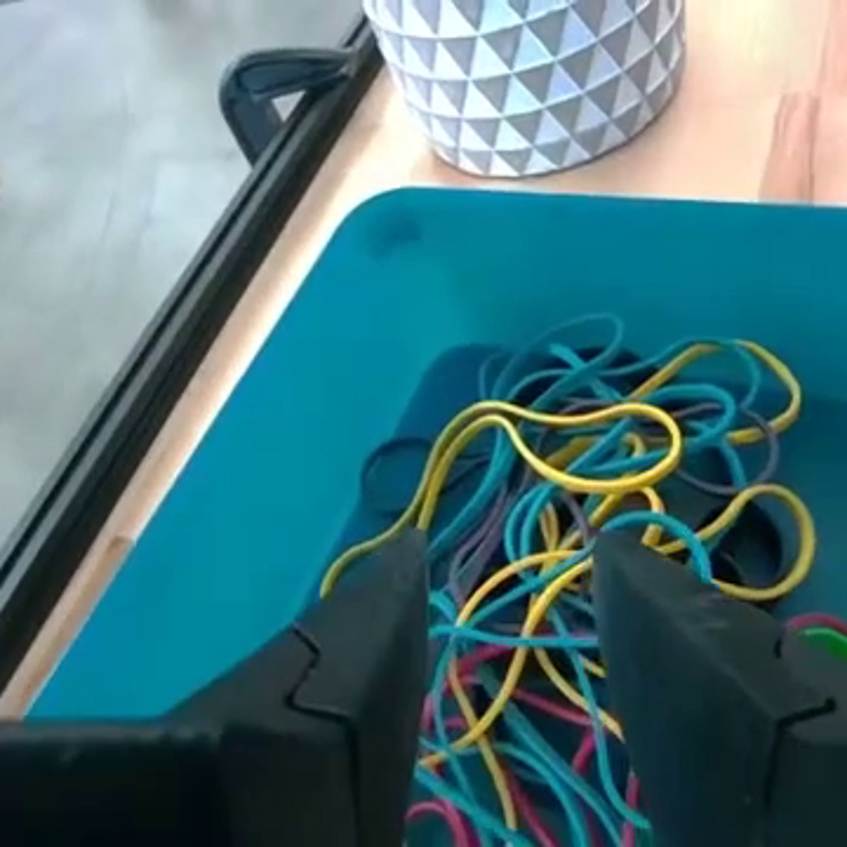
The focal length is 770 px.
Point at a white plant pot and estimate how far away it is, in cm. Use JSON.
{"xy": [535, 78], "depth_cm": 29.1}
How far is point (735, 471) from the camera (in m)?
0.204
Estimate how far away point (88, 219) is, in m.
2.151
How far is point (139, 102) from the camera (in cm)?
247.5
